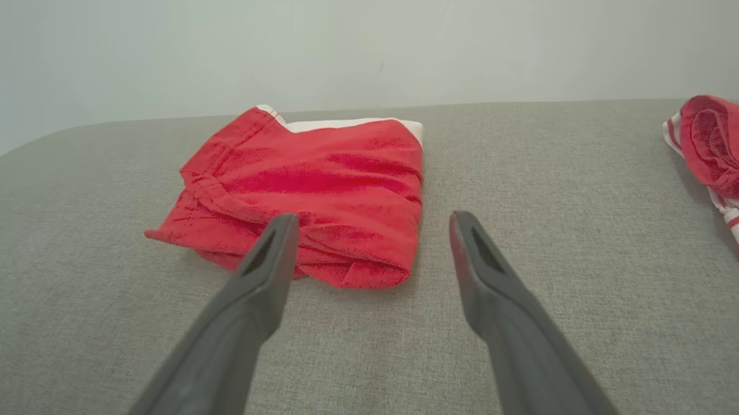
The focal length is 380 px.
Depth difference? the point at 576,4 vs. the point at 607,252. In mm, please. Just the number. 297
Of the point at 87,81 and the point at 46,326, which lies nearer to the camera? point at 46,326
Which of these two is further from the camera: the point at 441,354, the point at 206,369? point at 441,354
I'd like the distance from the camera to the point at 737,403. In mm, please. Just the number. 150
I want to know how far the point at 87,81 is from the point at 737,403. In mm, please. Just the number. 1080
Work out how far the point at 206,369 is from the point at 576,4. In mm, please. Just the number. 640
